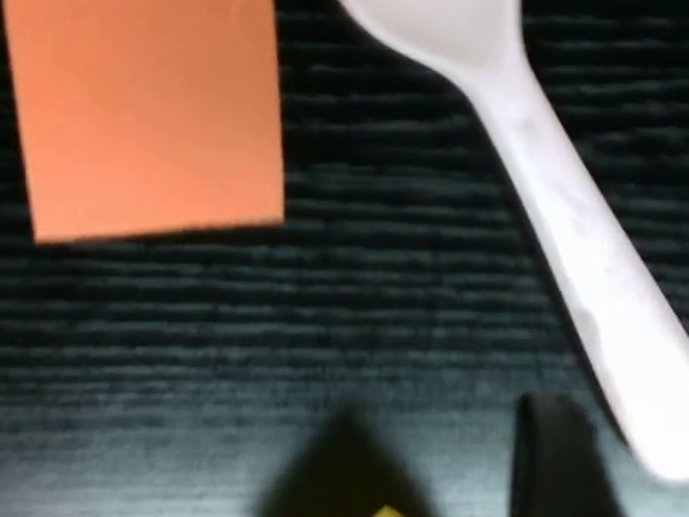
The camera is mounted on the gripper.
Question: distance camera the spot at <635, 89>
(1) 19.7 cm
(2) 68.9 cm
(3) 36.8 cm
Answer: (1)

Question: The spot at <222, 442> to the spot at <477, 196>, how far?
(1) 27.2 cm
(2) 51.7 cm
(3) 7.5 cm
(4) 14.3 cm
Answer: (3)

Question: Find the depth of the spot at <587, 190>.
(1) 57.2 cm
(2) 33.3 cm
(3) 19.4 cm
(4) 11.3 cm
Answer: (3)

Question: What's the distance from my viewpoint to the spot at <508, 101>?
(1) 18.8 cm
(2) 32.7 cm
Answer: (1)

